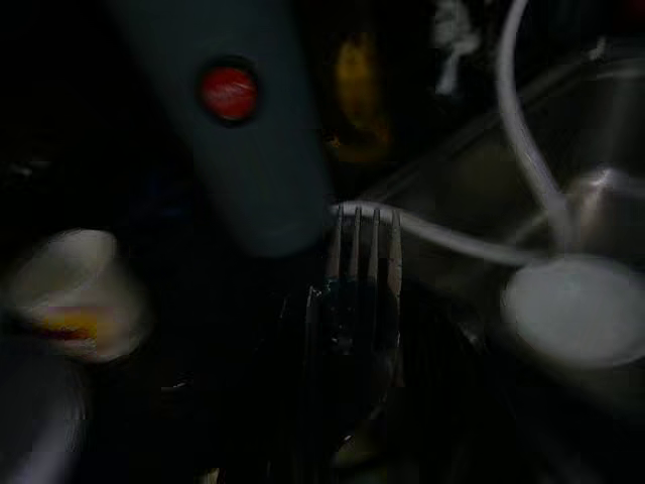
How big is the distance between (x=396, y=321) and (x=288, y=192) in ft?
0.832

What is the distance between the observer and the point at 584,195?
1.969ft

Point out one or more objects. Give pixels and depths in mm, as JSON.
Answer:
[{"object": "fork", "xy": [362, 267], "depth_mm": 97}]

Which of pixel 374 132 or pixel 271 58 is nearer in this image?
pixel 271 58

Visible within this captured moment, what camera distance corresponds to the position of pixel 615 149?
57.2 cm

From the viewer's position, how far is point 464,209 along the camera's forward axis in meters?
0.503

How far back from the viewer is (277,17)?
253 millimetres

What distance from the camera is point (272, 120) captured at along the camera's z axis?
28.6 cm

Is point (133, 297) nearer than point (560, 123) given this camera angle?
Yes

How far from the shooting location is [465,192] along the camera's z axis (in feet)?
1.618

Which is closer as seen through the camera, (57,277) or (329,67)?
(57,277)

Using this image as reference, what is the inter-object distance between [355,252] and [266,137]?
0.718 feet

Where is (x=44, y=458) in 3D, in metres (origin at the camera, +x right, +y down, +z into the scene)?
(-0.177, 0.135, 0.253)

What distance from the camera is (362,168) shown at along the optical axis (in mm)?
453

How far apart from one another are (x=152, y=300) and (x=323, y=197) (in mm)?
178

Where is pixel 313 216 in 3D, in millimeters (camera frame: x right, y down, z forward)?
(-14, -20, 355)

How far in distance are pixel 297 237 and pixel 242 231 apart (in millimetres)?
51

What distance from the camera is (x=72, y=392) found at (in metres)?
0.284
